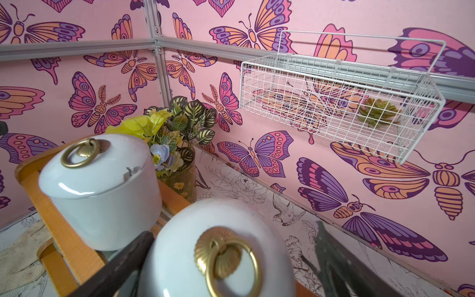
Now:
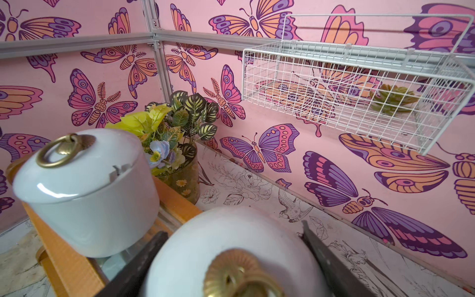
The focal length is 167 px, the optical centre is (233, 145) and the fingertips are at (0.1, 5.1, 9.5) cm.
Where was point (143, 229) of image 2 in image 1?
[146, 227]
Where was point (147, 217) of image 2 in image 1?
[151, 216]
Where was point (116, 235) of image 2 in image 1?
[122, 231]
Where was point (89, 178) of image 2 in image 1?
[106, 177]
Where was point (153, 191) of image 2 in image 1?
[157, 191]
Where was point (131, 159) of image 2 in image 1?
[142, 162]
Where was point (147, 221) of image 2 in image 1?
[150, 220]
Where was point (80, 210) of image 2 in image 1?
[94, 206]
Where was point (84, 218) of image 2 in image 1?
[98, 214]
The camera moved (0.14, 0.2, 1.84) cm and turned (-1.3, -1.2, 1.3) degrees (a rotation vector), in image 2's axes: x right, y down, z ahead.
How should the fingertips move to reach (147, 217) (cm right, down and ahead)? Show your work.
Match in image 1: (151, 216)
Lens distortion: small, but non-square pixels can throw off triangulation
Depth ≈ 14.9 cm
Right of the camera ≈ -7.6 cm
Down from the camera ≈ 6.0 cm
Offset = (right, down, depth) - fingertips = (-7.6, 6.0, 14.9) - (0.1, 5.1, 9.5) = (-7.7, 0.9, 5.4) cm
If I closed now, would that point be between the fingertips? no
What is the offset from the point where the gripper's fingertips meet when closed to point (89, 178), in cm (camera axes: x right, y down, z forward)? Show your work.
Match in image 1: (106, 177)
Lens distortion: small
Without the rotation = (106, 177) rotated by (1.3, 1.2, -1.3) degrees = (113, 175)
Parallax in x = 113 - 89 = 24 px
Pixels from centre = 113 - 233 = -120 px
Depth = (focal length * move right - pixels from centre * move ahead) / parallax = (167 * 0.14 - (-120) * 1.84) / 24 = (23.38 - (-220.8)) / 24 = 244.18 / 24 = 10.2 cm
Right of the camera ≈ -8.8 cm
Down from the camera ≈ 1.8 cm
Offset = (right, down, depth) - fingertips = (-8.8, 1.8, 10.2) - (0.1, 5.1, 9.5) = (-8.9, -3.3, 0.7) cm
If I closed now, would that point be between the fingertips? no
